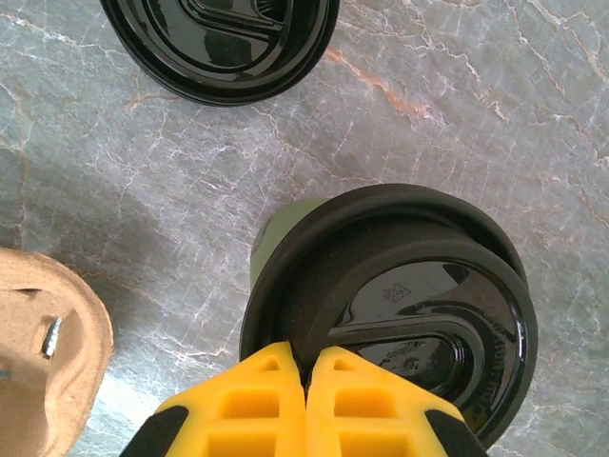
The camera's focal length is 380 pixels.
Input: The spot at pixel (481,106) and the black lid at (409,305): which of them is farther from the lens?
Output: the spot at pixel (481,106)
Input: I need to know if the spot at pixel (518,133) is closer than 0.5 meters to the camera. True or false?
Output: true
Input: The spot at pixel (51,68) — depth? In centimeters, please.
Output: 16.7 centimeters
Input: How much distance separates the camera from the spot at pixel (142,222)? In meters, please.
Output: 0.187 meters
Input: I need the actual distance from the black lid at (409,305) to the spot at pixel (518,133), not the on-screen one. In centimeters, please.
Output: 18.6 centimeters
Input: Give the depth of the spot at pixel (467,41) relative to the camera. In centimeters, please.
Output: 21.0 centimeters
